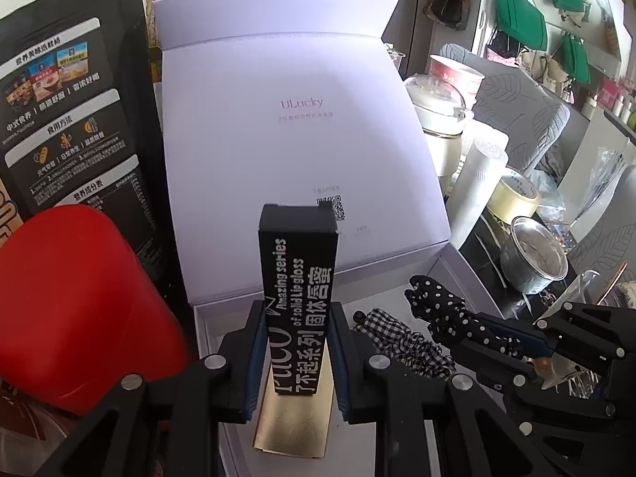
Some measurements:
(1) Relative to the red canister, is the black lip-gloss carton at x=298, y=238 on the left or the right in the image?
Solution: right
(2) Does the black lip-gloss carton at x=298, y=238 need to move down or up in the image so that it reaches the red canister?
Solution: down
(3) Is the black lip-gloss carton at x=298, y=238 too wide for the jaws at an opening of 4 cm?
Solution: no
